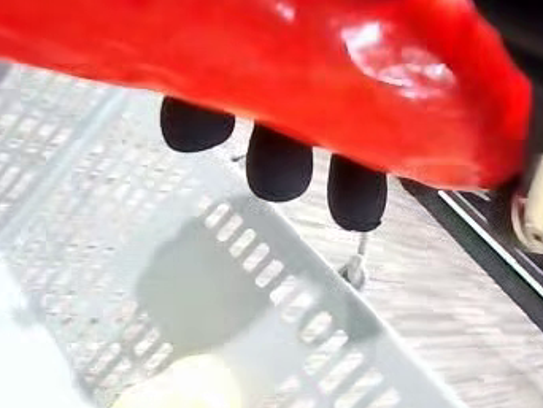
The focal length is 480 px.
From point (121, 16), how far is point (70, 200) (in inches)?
12.16

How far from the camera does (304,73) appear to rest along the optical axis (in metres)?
0.081

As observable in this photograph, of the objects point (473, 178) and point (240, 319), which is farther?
point (240, 319)

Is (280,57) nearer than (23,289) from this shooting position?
Yes

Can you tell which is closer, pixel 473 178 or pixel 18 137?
pixel 473 178

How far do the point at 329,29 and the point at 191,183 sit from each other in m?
0.273

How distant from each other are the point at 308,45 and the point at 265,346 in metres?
0.256

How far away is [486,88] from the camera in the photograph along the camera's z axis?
8.1 centimetres

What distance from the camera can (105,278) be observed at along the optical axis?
35.7 centimetres

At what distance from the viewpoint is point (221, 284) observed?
0.326m

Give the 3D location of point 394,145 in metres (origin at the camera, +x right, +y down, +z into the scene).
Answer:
(0.024, -0.011, 0.091)

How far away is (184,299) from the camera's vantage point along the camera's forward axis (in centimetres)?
33.4

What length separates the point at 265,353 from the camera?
306 mm

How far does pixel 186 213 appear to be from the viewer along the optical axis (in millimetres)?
342

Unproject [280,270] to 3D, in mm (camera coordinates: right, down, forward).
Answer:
(6, 42, 311)

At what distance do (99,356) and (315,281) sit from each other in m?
0.160

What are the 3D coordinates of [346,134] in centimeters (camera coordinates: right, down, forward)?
(1.4, -1.3, 9.0)

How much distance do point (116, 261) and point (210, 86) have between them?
293 millimetres

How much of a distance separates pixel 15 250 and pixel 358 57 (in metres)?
0.359

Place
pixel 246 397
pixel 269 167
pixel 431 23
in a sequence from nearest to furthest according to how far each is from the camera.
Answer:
pixel 431 23, pixel 269 167, pixel 246 397

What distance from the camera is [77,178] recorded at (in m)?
0.361

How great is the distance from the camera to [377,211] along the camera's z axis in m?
0.146

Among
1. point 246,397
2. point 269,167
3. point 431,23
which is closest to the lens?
point 431,23
